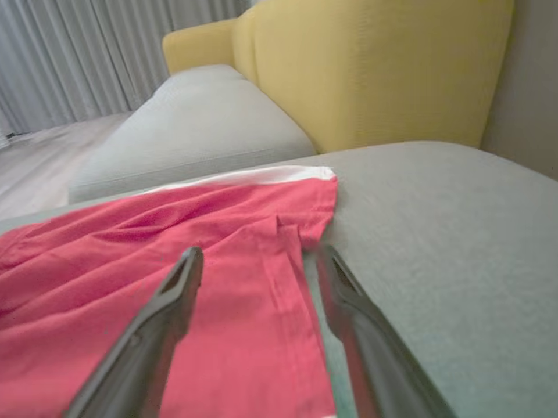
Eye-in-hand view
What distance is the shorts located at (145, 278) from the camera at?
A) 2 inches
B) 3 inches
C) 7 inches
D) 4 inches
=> C
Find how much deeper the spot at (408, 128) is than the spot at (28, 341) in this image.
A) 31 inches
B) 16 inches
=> B
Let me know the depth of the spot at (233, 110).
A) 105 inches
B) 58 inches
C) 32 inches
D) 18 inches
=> C
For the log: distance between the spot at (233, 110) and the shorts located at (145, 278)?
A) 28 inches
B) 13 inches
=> A
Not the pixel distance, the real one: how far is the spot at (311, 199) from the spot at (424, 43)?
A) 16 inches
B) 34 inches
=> A
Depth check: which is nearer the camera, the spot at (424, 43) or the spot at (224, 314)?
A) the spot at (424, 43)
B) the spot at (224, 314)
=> B
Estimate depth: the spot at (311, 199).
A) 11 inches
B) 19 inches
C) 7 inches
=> A
